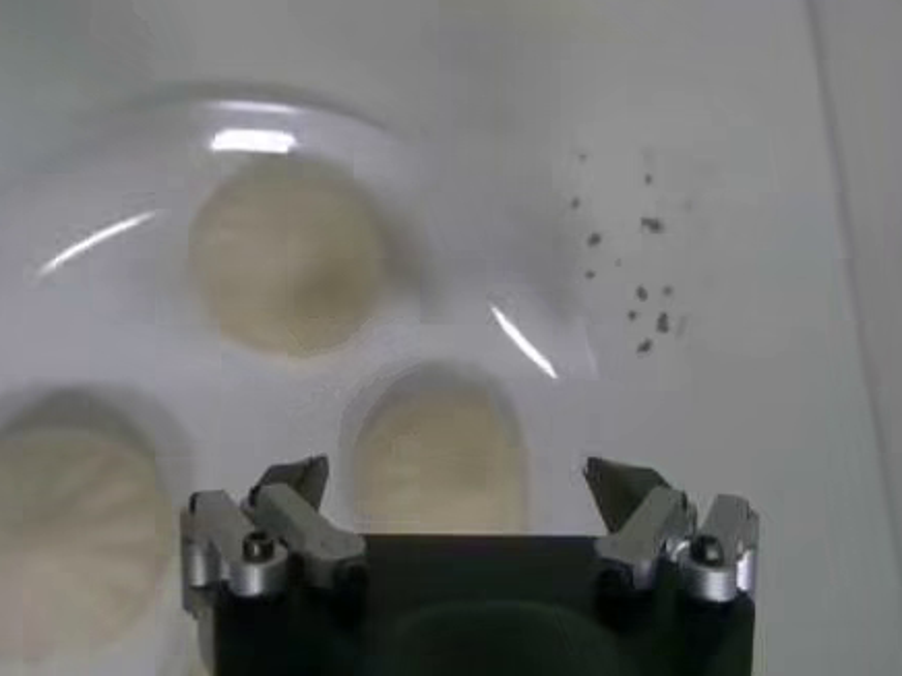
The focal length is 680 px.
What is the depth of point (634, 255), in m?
0.351
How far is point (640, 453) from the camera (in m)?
0.338
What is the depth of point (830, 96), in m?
0.406
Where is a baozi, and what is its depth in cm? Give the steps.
Position in the image: (441, 455)
Opposite edges: (354, 457), (526, 457)
Apparent size = 526 − 354 = 172 px
Actual size ≈ 7.9 cm
Depth = focal length × actual size / apparent size = 680 × 7.9 / 172 = 31.2 cm
